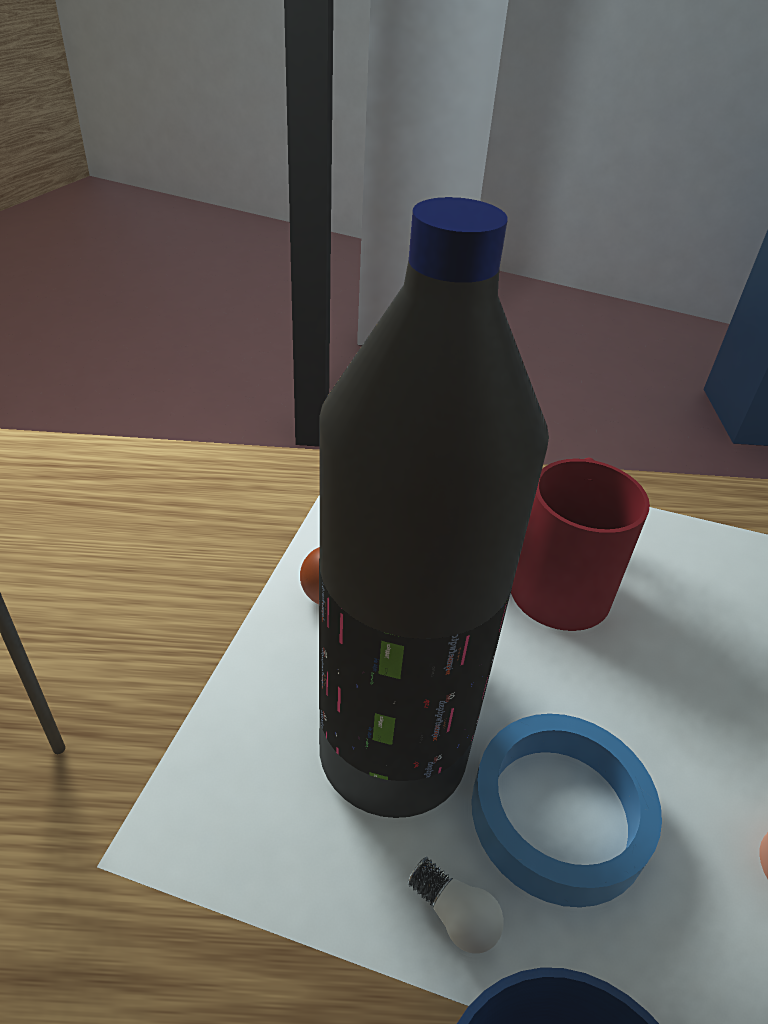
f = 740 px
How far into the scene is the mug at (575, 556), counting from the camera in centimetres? 46.7
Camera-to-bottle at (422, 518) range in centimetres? 25.9
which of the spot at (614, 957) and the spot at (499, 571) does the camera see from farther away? spot at (614, 957)
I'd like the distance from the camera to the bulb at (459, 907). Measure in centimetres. 34.9
